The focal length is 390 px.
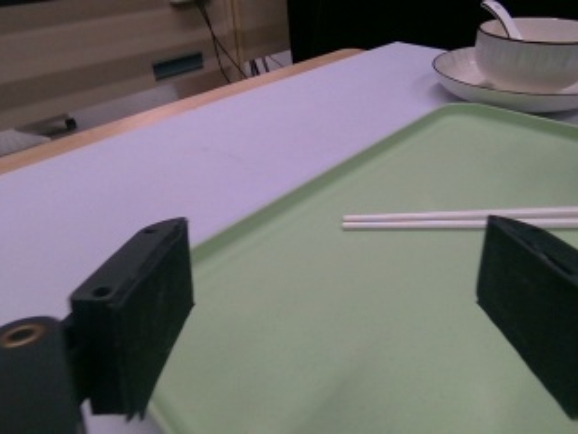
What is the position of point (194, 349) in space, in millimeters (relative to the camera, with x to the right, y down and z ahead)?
(-45, 63, 186)

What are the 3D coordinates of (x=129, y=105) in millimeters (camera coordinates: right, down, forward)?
(-553, -385, 1358)

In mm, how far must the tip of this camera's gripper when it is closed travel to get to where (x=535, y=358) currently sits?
57

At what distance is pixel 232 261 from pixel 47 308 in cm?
10.3

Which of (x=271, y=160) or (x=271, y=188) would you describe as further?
(x=271, y=160)

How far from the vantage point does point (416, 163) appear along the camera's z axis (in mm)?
316

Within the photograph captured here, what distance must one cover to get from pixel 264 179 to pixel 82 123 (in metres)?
1.225

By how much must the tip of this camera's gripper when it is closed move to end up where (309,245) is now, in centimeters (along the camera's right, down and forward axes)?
(0.2, 1.0, 12.8)

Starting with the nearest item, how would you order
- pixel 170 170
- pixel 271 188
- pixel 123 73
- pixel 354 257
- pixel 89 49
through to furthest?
1. pixel 354 257
2. pixel 271 188
3. pixel 170 170
4. pixel 89 49
5. pixel 123 73

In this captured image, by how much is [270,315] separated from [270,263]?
39 mm

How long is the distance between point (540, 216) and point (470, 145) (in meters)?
0.104

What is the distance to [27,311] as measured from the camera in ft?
0.696

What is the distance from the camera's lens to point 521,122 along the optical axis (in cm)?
35.4

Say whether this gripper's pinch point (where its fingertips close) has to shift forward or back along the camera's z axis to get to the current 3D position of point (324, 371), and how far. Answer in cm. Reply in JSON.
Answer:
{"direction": "forward", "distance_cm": 5.9}

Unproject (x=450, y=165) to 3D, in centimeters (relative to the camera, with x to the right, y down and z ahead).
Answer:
(12.8, -4.1, 30.9)

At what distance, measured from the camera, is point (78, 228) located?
0.272 meters

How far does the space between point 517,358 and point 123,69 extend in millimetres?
1401

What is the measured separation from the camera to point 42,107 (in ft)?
3.902

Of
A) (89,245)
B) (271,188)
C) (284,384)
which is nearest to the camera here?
(284,384)

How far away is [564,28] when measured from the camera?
0.396 meters

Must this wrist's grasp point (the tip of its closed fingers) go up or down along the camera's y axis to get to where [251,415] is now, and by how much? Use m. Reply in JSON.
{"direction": "down", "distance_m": 0.073}

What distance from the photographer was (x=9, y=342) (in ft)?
0.200

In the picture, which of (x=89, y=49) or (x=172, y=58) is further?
(x=172, y=58)

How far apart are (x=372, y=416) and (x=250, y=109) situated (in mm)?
352

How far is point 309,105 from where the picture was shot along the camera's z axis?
43.6 cm

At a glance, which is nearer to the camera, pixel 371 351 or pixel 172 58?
pixel 371 351

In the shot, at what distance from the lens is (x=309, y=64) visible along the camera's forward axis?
64.4cm
